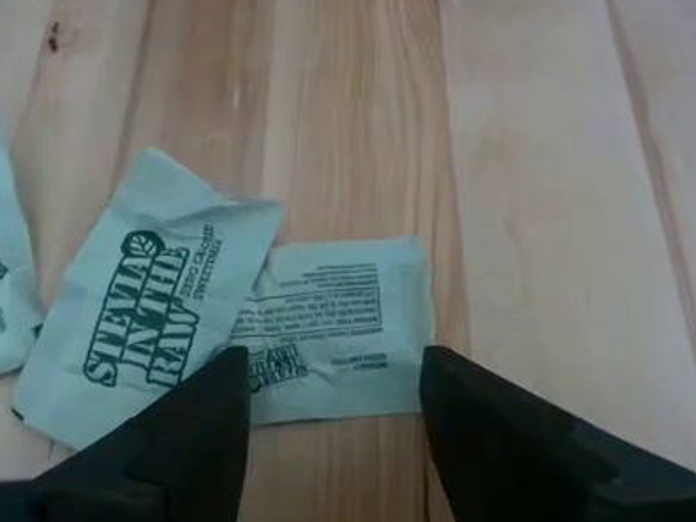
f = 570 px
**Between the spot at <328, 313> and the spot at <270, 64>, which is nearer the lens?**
spot at <328, 313>

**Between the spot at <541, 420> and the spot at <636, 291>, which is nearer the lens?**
spot at <541, 420>

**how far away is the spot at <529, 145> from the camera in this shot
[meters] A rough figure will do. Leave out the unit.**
0.14

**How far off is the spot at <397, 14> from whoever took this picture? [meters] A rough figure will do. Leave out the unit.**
0.15

